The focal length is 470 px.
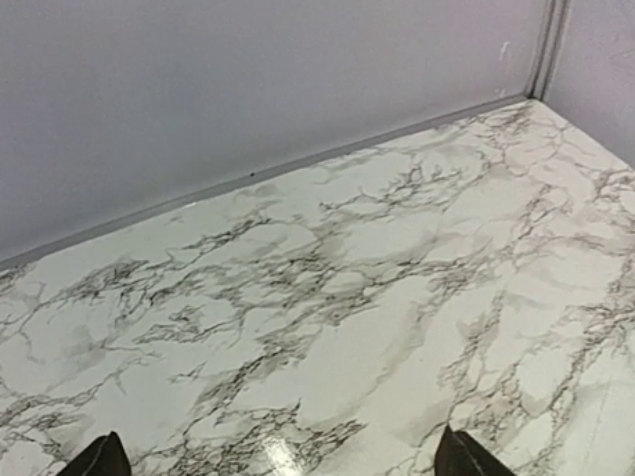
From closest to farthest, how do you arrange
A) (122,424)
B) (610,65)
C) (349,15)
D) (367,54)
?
1. (122,424)
2. (349,15)
3. (367,54)
4. (610,65)

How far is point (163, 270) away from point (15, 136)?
214mm

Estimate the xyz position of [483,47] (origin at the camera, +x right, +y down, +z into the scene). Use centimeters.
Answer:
(25.8, -28.6, 64.5)

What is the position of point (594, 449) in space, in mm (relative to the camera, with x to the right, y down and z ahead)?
(239, 180, 326)

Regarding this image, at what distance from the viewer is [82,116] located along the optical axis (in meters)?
0.43

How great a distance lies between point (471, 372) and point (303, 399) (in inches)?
5.79

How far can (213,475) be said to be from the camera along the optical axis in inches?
12.67

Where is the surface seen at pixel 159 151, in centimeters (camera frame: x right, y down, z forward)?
(-18.0, -9.9, 50.7)

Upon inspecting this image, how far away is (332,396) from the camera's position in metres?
0.37

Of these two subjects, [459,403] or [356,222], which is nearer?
[459,403]

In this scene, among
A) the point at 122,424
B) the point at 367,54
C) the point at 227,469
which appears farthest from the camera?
the point at 367,54

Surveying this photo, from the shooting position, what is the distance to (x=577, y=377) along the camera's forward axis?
0.38 metres

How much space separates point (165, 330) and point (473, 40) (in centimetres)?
57.5

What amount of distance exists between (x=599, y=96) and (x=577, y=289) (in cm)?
40.7

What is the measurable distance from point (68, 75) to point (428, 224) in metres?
0.41

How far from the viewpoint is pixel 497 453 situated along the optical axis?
0.33 m

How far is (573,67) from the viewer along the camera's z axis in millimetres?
685

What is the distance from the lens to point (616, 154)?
0.67 m

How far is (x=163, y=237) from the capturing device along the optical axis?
49.9 centimetres

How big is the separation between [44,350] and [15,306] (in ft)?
0.25

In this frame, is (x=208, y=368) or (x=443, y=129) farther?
(x=443, y=129)

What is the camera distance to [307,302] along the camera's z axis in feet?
1.45
